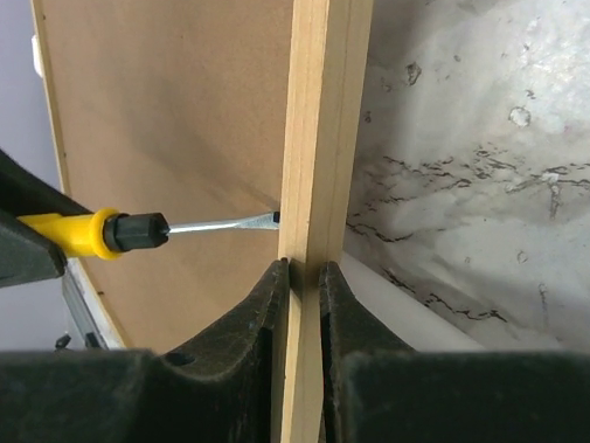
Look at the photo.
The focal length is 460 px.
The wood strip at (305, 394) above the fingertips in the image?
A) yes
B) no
B)
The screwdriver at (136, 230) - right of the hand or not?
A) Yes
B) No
B)
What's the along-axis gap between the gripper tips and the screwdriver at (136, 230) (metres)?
0.018 m.
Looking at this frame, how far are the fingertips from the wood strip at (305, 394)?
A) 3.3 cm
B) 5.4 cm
B)
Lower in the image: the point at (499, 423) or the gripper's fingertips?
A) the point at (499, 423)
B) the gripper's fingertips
A)
